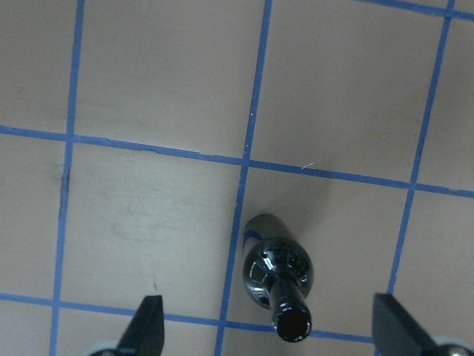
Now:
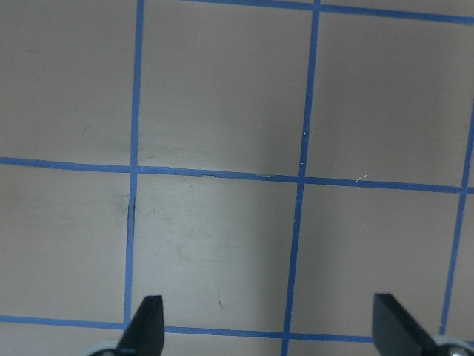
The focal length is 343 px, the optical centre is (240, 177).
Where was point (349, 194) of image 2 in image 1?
[295, 181]
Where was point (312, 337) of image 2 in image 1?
[247, 326]
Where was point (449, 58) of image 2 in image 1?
[406, 47]
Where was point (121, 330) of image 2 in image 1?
[48, 306]
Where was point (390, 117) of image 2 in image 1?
[342, 104]
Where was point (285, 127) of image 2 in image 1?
[232, 106]
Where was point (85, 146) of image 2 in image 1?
[19, 110]
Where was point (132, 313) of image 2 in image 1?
[61, 289]
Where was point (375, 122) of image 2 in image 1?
[326, 108]
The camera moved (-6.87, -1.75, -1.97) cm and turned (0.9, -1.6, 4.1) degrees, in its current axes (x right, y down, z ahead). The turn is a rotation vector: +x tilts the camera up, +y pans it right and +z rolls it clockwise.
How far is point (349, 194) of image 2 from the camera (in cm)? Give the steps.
In image 1: (295, 181)
Lens distortion: small
Without the rotation = (295, 181) rotated by (-0.9, 1.6, -4.1) degrees = (305, 182)
Parallax in x = 305 − 349 = -44 px
Pixels from centre = 305 − 240 = 65 px
Depth = (focal length × move right − pixels from centre × move ahead) / parallax = (343 × (-6.87) − 65 × (-1.97)) / (-44) = (-2356.41 − (-128.05)) / (-44) = -2228.36 / (-44) = 50.6 cm
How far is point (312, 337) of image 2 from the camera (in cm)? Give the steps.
In image 1: (247, 326)
Lens distortion: small
Without the rotation = (247, 326) rotated by (-0.9, 1.6, -4.1) degrees = (268, 331)
Parallax in x = 268 − 312 = -44 px
Pixels from centre = 268 − 240 = 28 px
Depth = (focal length × move right − pixels from centre × move ahead) / parallax = (343 × (-6.87) − 28 × (-1.97)) / (-44) = (-2356.41 − (-55.16)) / (-44) = -2301.25 / (-44) = 52.3 cm
